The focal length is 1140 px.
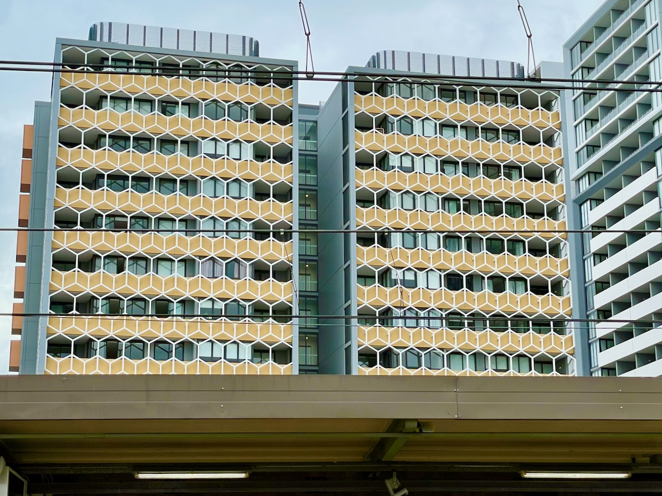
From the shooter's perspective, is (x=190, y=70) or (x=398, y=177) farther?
(x=398, y=177)

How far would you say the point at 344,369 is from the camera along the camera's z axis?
2349 inches

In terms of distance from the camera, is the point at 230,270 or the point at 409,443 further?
the point at 230,270

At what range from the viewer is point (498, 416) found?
9418 millimetres

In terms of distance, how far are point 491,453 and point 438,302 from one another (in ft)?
173

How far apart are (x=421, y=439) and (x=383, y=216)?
178ft

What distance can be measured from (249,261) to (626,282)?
99.6 feet

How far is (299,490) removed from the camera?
11.0 m

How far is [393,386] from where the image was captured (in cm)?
940

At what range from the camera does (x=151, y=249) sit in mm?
60384

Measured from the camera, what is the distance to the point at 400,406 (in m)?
9.36

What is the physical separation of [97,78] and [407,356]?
22722 millimetres

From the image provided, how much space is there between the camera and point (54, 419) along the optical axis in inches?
360

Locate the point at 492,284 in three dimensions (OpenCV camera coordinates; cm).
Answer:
(930, 211, 6533)

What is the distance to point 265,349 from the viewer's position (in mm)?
59713

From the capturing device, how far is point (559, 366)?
208 ft

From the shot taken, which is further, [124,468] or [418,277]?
[418,277]

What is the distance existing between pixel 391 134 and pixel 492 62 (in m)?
10.5

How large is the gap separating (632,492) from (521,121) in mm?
58540

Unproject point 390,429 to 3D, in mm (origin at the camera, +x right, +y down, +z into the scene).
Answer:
(522, 1596, 10028)

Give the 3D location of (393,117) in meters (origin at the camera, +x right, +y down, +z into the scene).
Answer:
(3.68, -7.65, 66.86)
